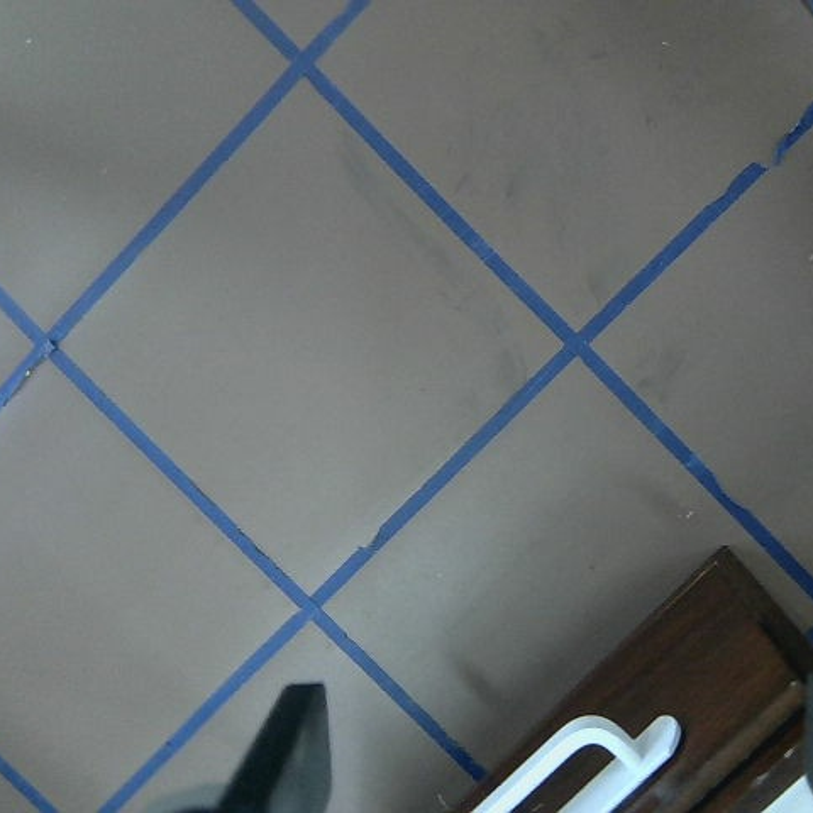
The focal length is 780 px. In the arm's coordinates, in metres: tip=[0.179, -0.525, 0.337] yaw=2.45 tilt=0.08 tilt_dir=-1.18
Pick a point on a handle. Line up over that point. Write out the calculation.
Handle: pixel (641, 754)
Where the gripper would land: (560, 467)
Gap right in the image ≈ 0.034 m
Gap up in the image ≈ -0.105 m
Image right, in the arm's axes = (cos(yaw), sin(yaw)) = (cos(2.45), sin(2.45)) = (-0.770, 0.638)
Image up, in the arm's axes = (-sin(yaw), cos(yaw)) = (-0.638, -0.770)
Move = gap right × image right + gap up × image up = 0.034 × (-0.770, 0.638) + (-0.105) × (-0.638, -0.770) = (0.041, 0.103) m
New position = tip + move = (0.179, -0.525) + (0.041, 0.103) = (0.220, -0.422) m
Distance to move = √(0.041² + 0.103²) = 0.111 m
Lined up already (within 0.02 m)? 0.111 ≥ 0.02, so no
